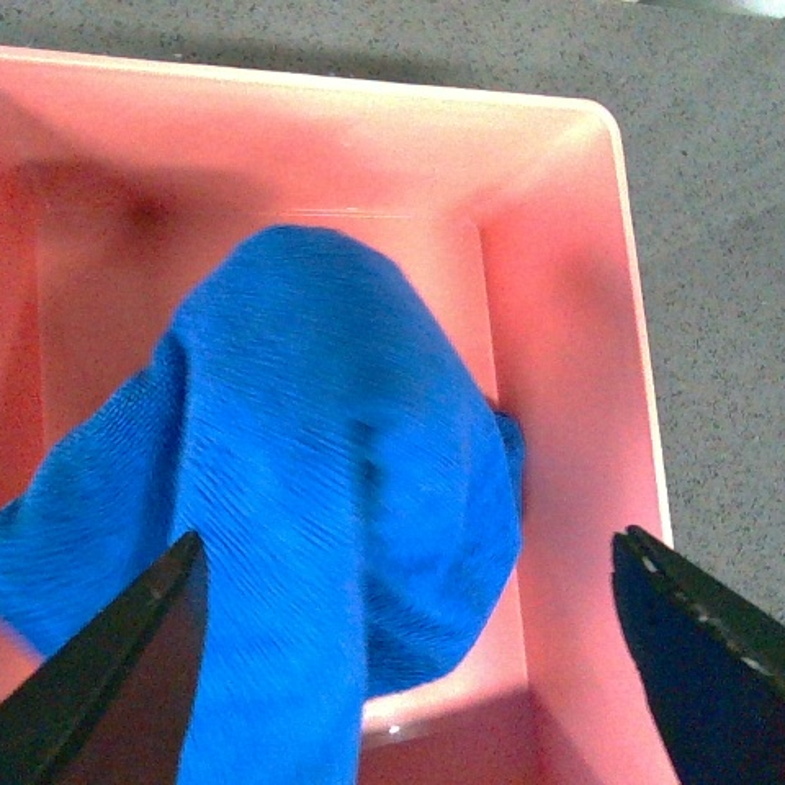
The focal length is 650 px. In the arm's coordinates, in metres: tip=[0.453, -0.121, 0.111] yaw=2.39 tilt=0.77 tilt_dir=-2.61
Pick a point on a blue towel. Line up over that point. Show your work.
Blue towel: at (327, 475)
Spot straight below the gripper: (283, 540)
Gap right in the picture ≈ 0.013 m
Gap up in the picture ≈ 0.019 m
Picture right, in the arm's axes = (cos(yaw), sin(yaw)) = (cos(2.39), sin(2.39)) = (-0.731, 0.683)
Picture up, in the arm's axes = (-sin(yaw), cos(yaw)) = (-0.683, -0.731)
Move = gap right * picture right + gap up * picture up = 0.013 * (-0.731, 0.683) + 0.019 * (-0.683, -0.731) = (-0.022, -0.005) m
New position = tip + move = (0.453, -0.121) + (-0.022, -0.005) = (0.431, -0.126) m
Distance to move = sqrt((-0.022)^2 + (-0.005)^2) = 0.023 m
Lined up already (within 0.02 m)? 0.023 >= 0.02, so no
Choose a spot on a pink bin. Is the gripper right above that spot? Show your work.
Pink bin: at (262, 133)
Spot straight below the gripper: (283, 540)
Gap right in the picture ≈ -0.005 m
Gap up in the picture ≈ 0.154 m
Picture right, in the arm's axes = (cos(yaw), sin(yaw)) = (cos(2.39), sin(2.39)) = (-0.731, 0.683)
Picture up, in the arm's axes = (-sin(yaw), cos(yaw)) = (-0.683, -0.731)
Move = gap right * picture right + gap up * picture up = -0.005 * (-0.731, 0.683) + 0.154 * (-0.683, -0.731) = (-0.102, -0.116) m
New position = tip + move = (0.453, -0.121) + (-0.102, -0.116) = (0.351, -0.237) m
Distance to move = sqrt((-0.102)^2 + (-0.116)^2) = 0.154 m
Lined up (within 0.02 m)? 0.154 >= 0.02, so no
